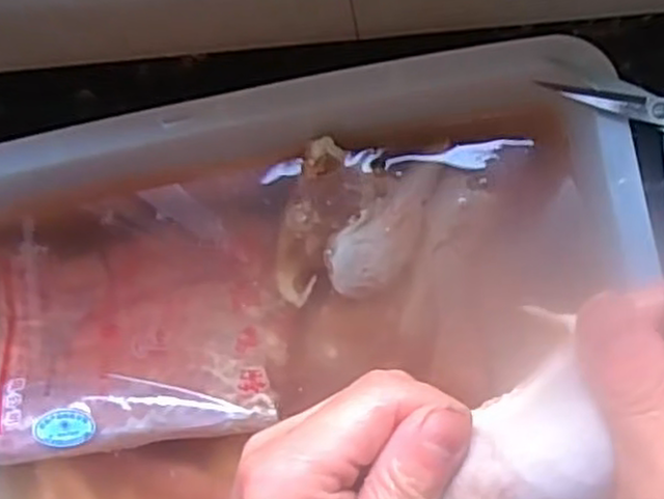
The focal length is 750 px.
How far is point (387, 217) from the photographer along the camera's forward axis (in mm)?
535

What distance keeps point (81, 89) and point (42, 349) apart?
0.673ft

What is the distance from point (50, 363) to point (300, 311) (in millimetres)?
178

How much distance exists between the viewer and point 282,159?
0.556m

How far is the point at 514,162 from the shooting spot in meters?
0.539

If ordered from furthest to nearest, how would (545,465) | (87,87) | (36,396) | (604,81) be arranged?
(87,87) > (36,396) > (604,81) > (545,465)

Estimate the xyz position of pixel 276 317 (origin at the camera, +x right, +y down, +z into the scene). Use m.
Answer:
(-0.039, 0.051, 0.545)

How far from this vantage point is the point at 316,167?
53.2 cm

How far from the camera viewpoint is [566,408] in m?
0.213

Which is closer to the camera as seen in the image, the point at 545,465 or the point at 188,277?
the point at 545,465

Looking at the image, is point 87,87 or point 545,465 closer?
point 545,465

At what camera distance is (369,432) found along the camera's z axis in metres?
0.214

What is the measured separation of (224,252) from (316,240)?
2.60 inches

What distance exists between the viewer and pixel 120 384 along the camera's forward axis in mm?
533

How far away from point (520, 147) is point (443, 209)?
2.67 inches

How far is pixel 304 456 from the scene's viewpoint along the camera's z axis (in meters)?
0.211

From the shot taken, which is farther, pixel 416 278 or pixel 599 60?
pixel 416 278

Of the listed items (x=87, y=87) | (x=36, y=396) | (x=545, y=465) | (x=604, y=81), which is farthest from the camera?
(x=87, y=87)

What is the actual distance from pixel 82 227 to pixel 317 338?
0.181m

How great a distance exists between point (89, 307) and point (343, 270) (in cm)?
18.5

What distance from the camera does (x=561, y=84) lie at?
0.481 meters

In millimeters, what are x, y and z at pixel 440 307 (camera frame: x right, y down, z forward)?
(79, 43, 539)

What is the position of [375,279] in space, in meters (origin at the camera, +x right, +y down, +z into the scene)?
(0.032, 0.023, 0.536)
